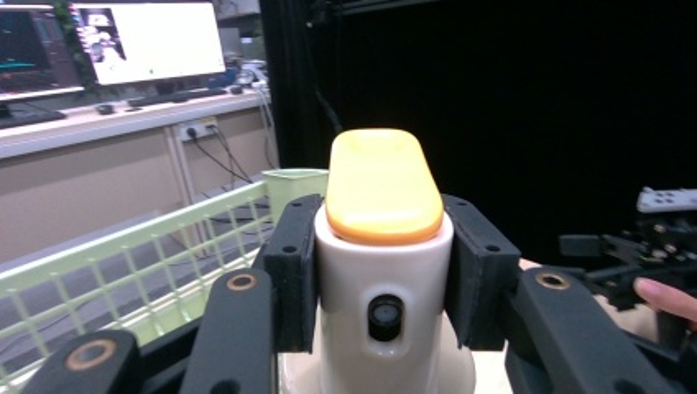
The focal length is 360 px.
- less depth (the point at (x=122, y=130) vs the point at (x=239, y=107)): point at (x=122, y=130)
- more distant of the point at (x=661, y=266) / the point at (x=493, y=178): point at (x=493, y=178)
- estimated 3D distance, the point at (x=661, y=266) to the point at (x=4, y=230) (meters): 1.81
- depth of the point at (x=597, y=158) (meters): 0.96
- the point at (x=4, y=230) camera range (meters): 1.29
